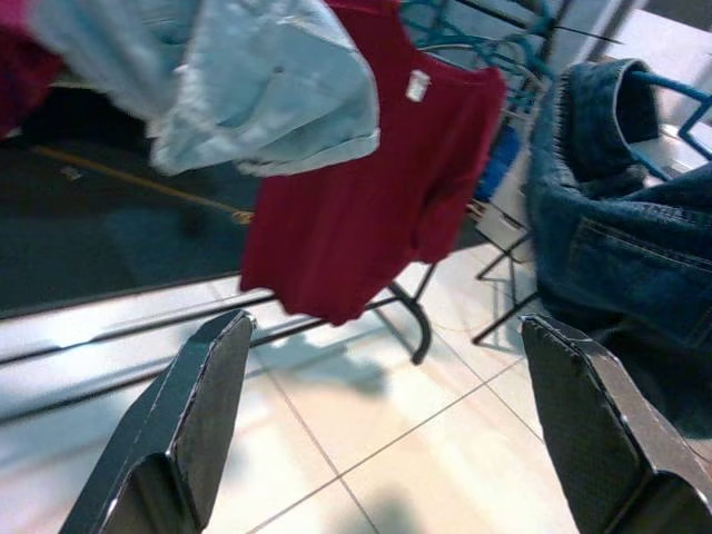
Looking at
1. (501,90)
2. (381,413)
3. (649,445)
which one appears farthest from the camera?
(381,413)

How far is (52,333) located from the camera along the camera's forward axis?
81.8 cm

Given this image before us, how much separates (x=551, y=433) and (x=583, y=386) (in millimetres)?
16

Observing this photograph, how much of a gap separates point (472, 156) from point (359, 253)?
27.5 centimetres

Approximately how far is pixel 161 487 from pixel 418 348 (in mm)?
1095

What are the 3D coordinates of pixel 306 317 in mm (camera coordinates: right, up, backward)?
(-119, -118, -1075)

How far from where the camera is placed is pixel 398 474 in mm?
897

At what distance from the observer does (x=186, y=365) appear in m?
0.080

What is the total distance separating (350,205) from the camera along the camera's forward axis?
78.6 cm

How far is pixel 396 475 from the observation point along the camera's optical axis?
0.893m

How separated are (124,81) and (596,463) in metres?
0.618

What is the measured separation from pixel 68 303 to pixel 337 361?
55.4 centimetres

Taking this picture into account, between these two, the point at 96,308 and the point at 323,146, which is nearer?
the point at 323,146

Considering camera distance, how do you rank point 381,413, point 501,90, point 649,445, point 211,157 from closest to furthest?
point 649,445, point 211,157, point 501,90, point 381,413

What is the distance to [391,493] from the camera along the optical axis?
86.5cm

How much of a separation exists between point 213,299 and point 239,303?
59 mm

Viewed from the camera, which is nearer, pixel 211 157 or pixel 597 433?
pixel 597 433

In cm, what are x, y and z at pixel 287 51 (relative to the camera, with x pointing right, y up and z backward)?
(-7.7, 24.3, -50.4)

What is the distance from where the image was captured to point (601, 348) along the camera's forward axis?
0.285 feet

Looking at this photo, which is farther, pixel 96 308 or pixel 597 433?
pixel 96 308

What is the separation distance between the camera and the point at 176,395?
2.94 inches

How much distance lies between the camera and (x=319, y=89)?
20.99 inches

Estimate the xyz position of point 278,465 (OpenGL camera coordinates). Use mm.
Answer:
(-141, -360, -818)
